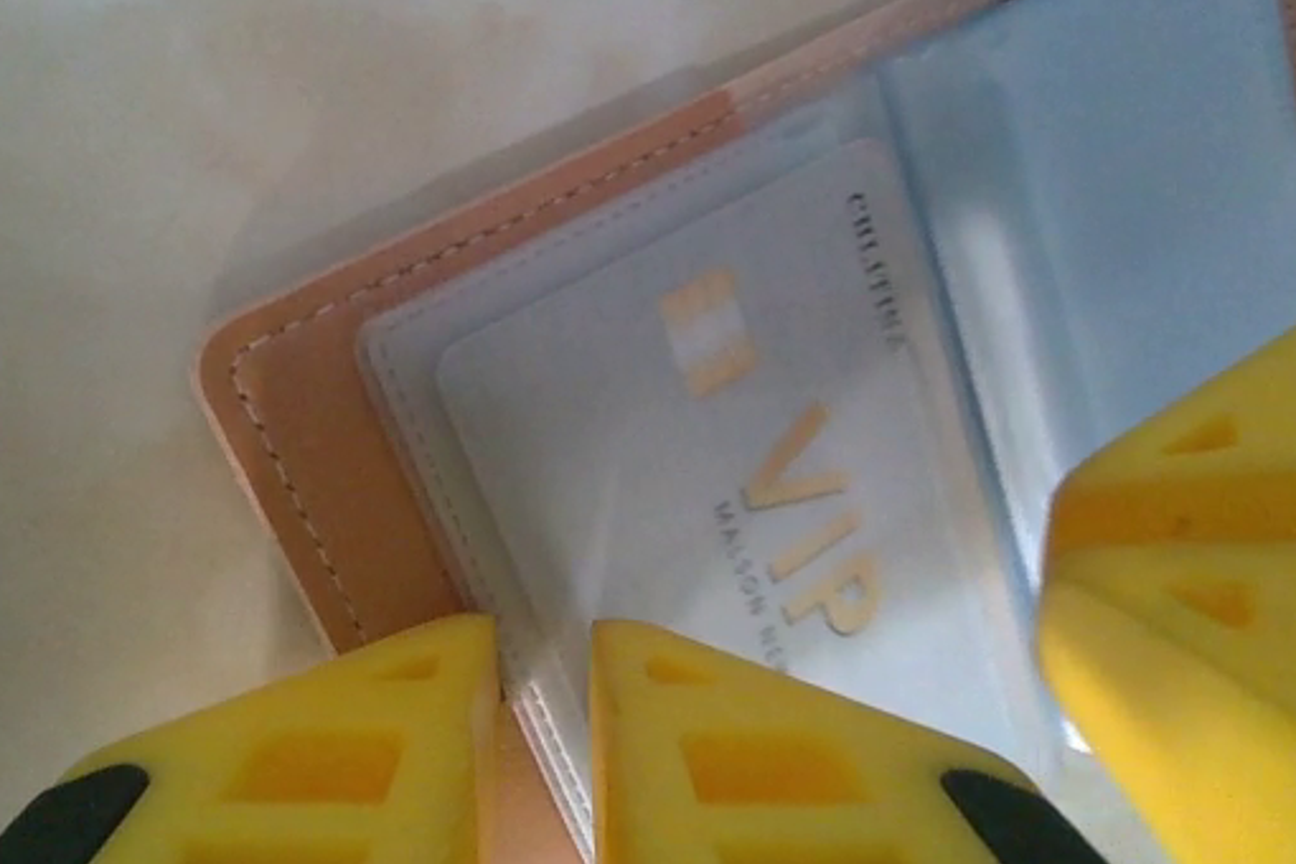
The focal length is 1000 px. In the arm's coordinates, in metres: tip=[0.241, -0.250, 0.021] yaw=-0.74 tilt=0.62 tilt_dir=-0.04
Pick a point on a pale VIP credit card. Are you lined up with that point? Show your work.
Pale VIP credit card: at (700, 428)
Where the gripper would land if lowered straight down: (541, 666)
Error right in the image ≈ 0.017 m
Error up in the image ≈ 0.022 m
Image right, in the arm's axes = (cos(yaw), sin(yaw)) = (cos(-0.74), sin(-0.74)) = (0.738, -0.674)
Image up, in the arm's axes = (-sin(yaw), cos(yaw)) = (0.674, 0.738)
Move = error right · image right + error up · image up = 0.017 · (0.738, -0.674) + 0.022 · (0.674, 0.738) = (0.027, 0.005) m
Goal = tip + move = (0.241, -0.250) + (0.027, 0.005) = (0.268, -0.245) m
Distance to move = √(0.027² + 0.005²) = 0.027 m
Lined up (within 0.02 m)? 0.027 ≥ 0.02, so no
